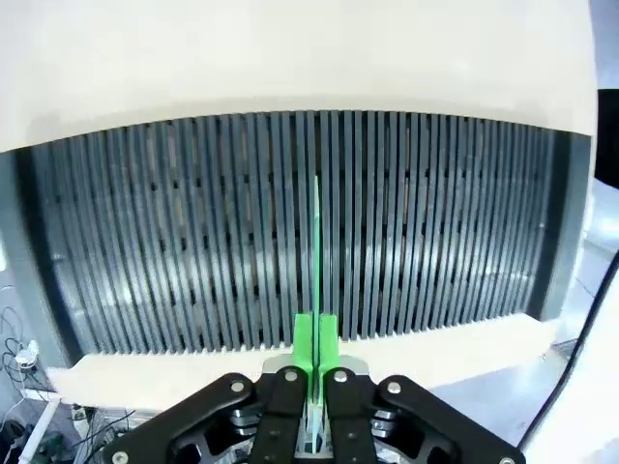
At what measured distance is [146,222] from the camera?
8.69 inches

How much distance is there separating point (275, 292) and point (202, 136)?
0.397 ft

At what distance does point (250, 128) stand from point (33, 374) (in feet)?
6.034

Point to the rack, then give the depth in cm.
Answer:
(194,243), 23.3 cm

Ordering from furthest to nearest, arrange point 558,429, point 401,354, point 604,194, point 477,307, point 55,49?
point 604,194 > point 558,429 > point 401,354 > point 477,307 > point 55,49

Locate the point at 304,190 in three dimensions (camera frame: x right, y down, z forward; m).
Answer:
(-0.003, -0.035, 0.230)

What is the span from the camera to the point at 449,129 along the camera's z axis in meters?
0.228

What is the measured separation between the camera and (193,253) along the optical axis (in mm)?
233

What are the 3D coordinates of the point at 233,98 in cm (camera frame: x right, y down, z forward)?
(-5.2, -10.0, 22.1)

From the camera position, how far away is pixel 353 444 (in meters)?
0.080

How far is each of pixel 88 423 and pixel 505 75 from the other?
184.1 cm

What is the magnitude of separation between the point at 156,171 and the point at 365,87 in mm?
157

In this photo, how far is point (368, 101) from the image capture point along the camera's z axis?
234 millimetres

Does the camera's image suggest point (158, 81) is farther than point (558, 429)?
No

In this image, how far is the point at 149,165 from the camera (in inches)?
8.26

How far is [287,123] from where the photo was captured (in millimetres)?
212

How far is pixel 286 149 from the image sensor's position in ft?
0.717

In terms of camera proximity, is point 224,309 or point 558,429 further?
point 558,429
